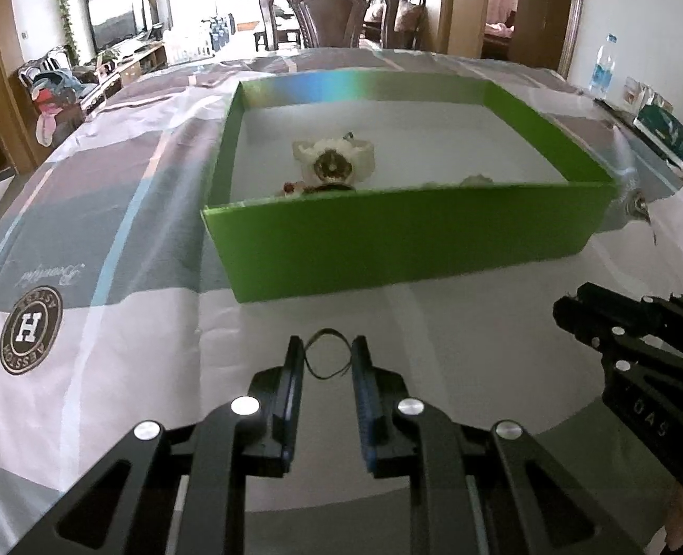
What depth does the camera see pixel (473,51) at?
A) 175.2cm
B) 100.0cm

A) 175.2cm

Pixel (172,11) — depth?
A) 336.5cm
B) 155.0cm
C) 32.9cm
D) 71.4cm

A) 336.5cm

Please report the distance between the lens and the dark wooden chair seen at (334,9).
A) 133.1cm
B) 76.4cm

B) 76.4cm

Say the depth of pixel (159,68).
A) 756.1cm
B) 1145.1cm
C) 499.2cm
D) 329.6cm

D) 329.6cm

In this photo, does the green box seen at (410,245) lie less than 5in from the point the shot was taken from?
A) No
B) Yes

A) No

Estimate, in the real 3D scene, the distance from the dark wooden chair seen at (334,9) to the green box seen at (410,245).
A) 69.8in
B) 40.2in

B) 40.2in

